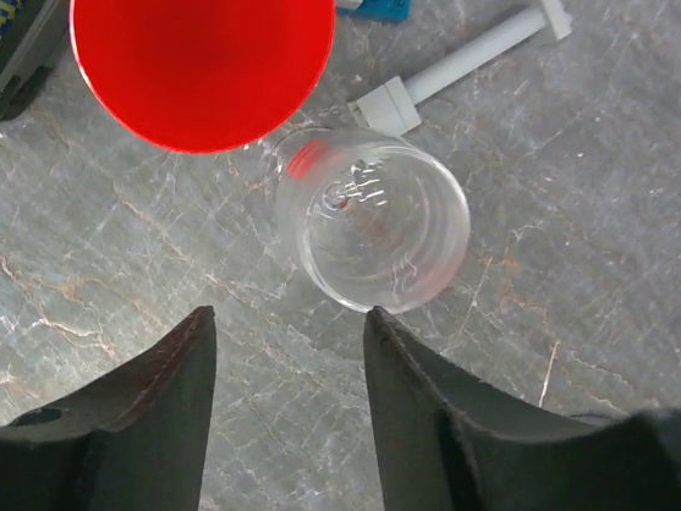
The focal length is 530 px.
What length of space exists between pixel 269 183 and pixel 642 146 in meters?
0.263

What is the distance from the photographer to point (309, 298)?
14.54 inches

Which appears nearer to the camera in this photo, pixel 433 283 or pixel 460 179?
pixel 433 283

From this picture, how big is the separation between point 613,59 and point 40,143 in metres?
0.378

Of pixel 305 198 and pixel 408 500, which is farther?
pixel 305 198

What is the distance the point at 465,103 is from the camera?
35.7 centimetres

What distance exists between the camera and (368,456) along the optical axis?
40.8cm

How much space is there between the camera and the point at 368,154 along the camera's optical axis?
0.175m

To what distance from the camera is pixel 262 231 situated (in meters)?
0.352

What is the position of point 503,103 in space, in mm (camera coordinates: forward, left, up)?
(362, -108, 102)

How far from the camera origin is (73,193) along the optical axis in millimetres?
324

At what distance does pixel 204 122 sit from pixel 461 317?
0.269 meters

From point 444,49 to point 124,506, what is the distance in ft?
1.113

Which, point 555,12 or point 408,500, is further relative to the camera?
point 555,12

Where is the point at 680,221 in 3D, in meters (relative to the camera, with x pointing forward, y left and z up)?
(0.408, -0.248, 0.025)

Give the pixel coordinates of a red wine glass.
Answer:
(202, 45)

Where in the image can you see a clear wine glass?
[380,218]

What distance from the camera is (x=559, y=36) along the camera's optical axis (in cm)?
32.6

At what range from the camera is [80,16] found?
0.160 metres
